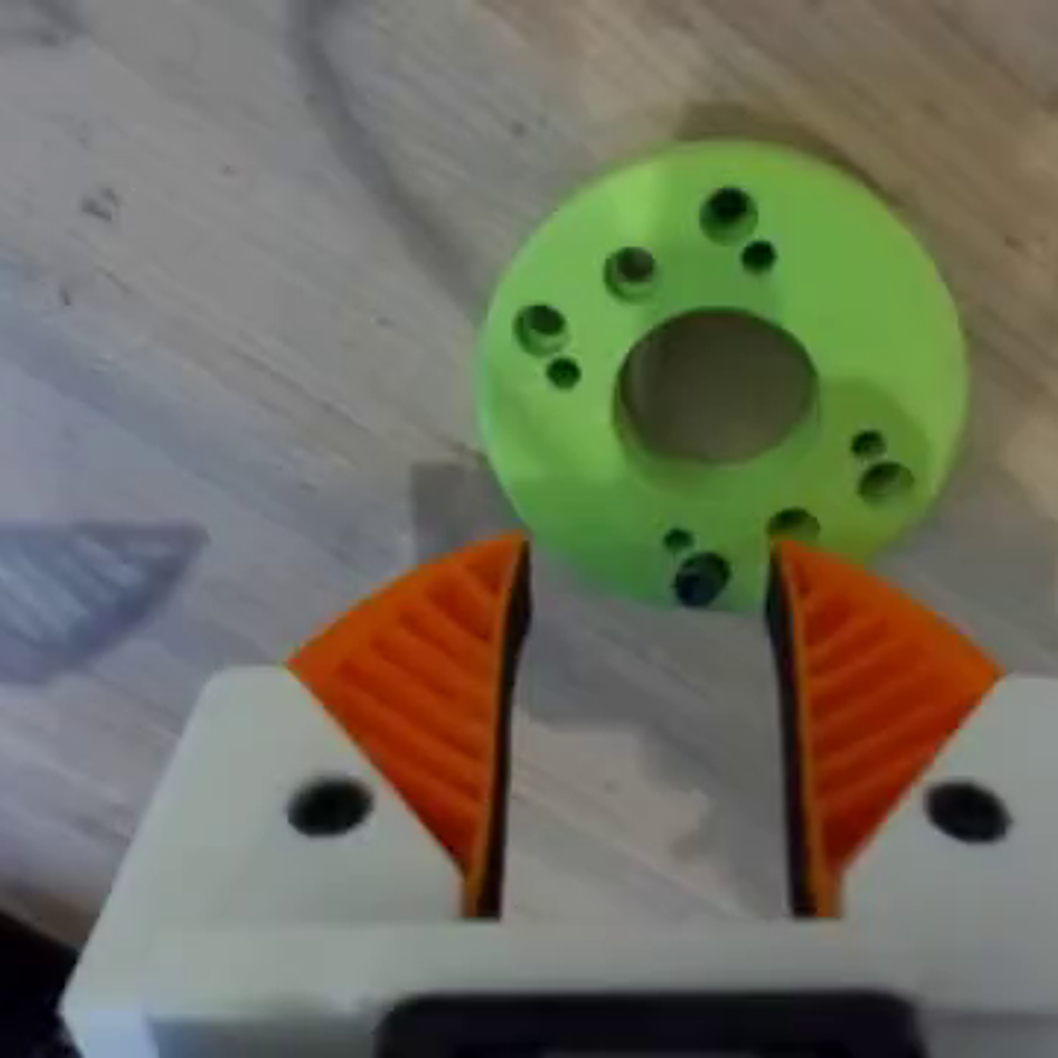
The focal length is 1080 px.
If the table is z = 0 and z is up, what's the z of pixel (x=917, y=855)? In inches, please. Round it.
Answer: 5
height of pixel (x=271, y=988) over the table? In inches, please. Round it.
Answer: 6
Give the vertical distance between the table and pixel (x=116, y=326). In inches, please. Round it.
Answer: 0
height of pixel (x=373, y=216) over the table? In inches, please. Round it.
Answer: 0
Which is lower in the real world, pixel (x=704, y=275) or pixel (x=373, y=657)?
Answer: pixel (x=704, y=275)
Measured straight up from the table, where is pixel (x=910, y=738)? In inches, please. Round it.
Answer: 5
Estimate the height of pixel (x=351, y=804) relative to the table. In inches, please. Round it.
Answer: 5
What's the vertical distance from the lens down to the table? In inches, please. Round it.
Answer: 8
